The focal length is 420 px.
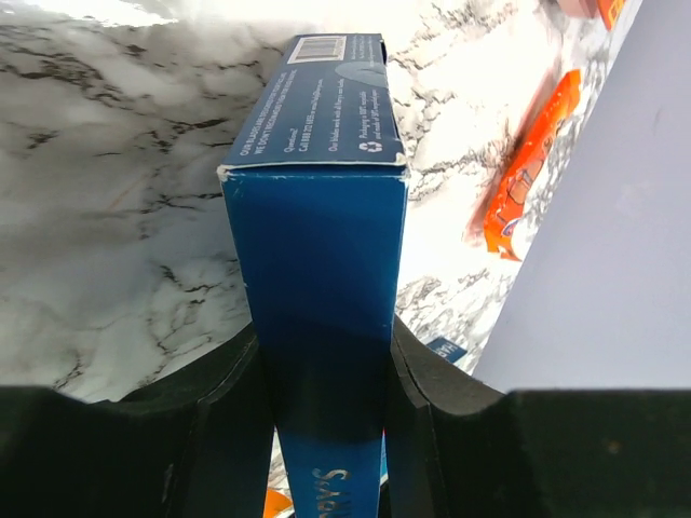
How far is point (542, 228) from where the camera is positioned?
0.655 m

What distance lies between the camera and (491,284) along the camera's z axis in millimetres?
549

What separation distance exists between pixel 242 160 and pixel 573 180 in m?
0.660

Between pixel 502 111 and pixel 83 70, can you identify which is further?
pixel 502 111

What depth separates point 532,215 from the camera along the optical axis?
1.837 feet

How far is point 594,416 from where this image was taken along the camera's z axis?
1.28 inches

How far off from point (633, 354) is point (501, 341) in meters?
0.187

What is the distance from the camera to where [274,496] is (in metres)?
0.294

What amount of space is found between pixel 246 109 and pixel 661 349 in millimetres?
658

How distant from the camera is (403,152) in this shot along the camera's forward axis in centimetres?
7.7

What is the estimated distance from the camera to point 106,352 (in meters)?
0.155

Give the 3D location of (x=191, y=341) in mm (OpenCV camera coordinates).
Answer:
(-69, 34, 186)

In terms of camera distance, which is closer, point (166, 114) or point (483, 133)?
point (166, 114)

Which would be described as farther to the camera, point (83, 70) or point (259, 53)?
point (259, 53)

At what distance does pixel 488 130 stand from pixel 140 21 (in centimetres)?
27.5

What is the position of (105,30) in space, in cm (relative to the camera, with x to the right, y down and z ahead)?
(-6.6, -6.3, 11.3)

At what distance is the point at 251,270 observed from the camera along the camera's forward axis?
8.6 centimetres

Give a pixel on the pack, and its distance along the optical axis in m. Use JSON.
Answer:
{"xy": [319, 216], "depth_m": 0.079}
